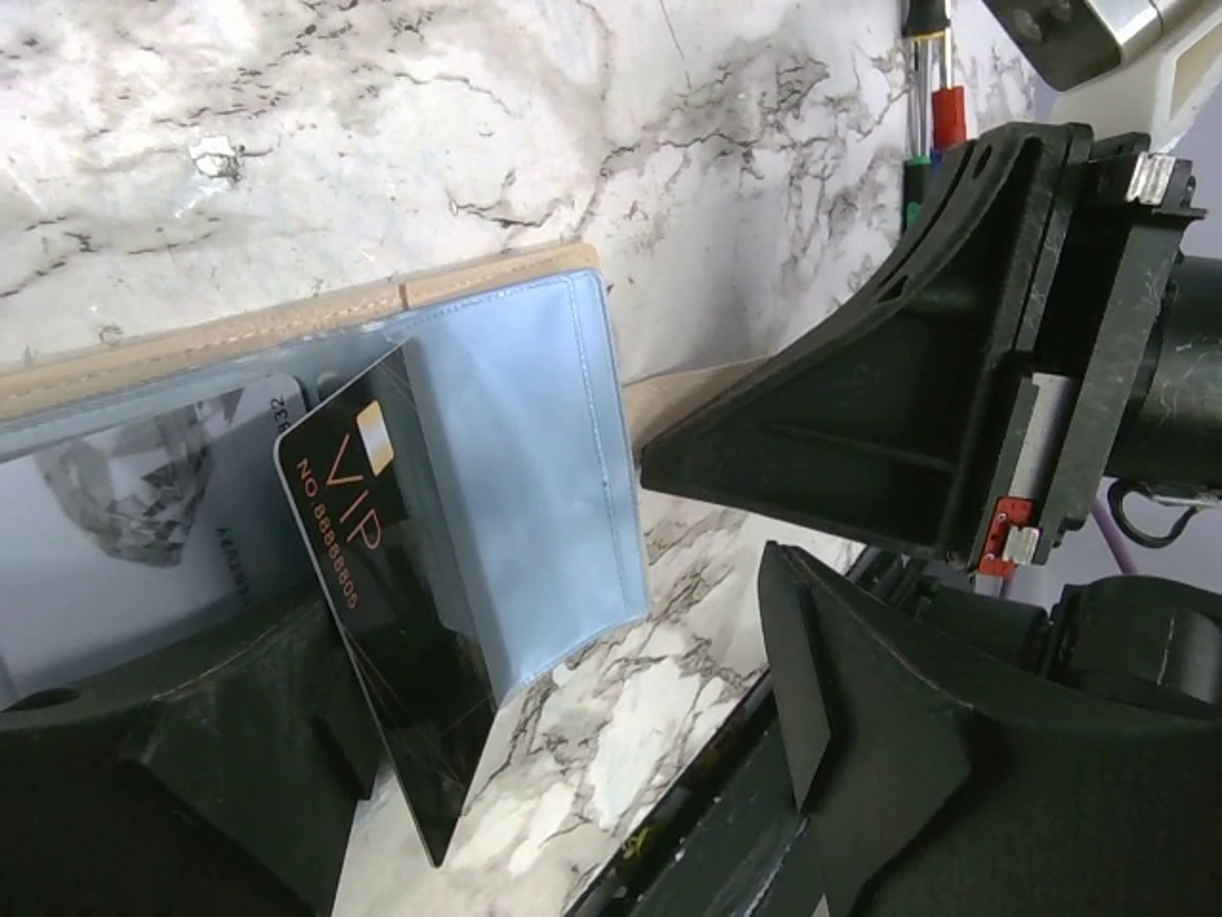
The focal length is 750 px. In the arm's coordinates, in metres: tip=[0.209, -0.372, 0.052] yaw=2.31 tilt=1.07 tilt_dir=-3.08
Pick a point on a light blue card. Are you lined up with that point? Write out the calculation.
Light blue card: pixel (518, 461)
Spot straight below the gripper: (486, 540)
Error right in the image ≈ 0.009 m
Error up in the image ≈ 0.017 m
Image right, in the arm's axes = (cos(yaw), sin(yaw)) = (cos(2.31), sin(2.31)) = (-0.674, 0.739)
Image up, in the arm's axes = (-sin(yaw), cos(yaw)) = (-0.739, -0.674)
Move = error right × image right + error up × image up = 0.009 × (-0.674, 0.739) + 0.017 × (-0.739, -0.674) = (-0.019, -0.005) m
Goal = tip + move = (0.209, -0.372) + (-0.019, -0.005) = (0.190, -0.377) m
Distance to move = √((-0.019)² + (-0.005)²) = 0.01965 m
Lined up (within 0.02 m)? 0.01965 < 0.02, so yes
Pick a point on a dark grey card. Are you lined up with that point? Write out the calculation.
Dark grey card: pixel (384, 575)
Spot straight below the gripper: (486, 540)
Error right in the image ≈ -0.035 m
Error up in the image ≈ 0.001 m
Image right, in the arm's axes = (cos(yaw), sin(yaw)) = (cos(2.31), sin(2.31)) = (-0.674, 0.739)
Image up, in the arm's axes = (-sin(yaw), cos(yaw)) = (-0.739, -0.674)
Move = error right × image right + error up × image up = -0.035 × (-0.674, 0.739) + 0.001 × (-0.739, -0.674) = (0.023, -0.027) m
Goal = tip + move = (0.209, -0.372) + (0.023, -0.027) = (0.232, -0.399) m
Distance to move = √(0.023² + (-0.027)²) = 0.035 m
Lined up (within 0.02 m)? 0.035 ≥ 0.02, so no
